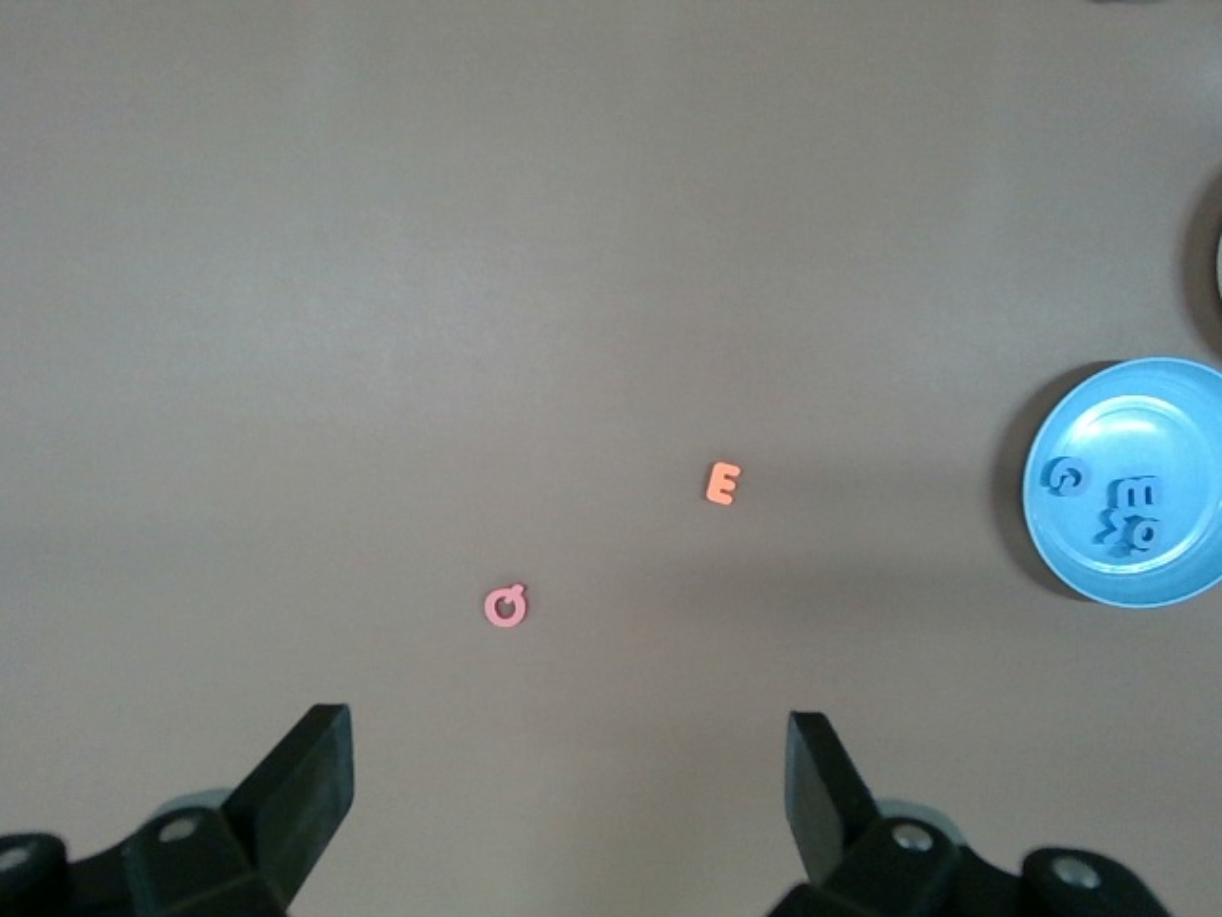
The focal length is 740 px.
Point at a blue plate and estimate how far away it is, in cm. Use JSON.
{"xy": [1121, 478], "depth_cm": 59.5}
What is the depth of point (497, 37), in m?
0.562
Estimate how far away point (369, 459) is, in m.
0.596
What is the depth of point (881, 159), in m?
0.573
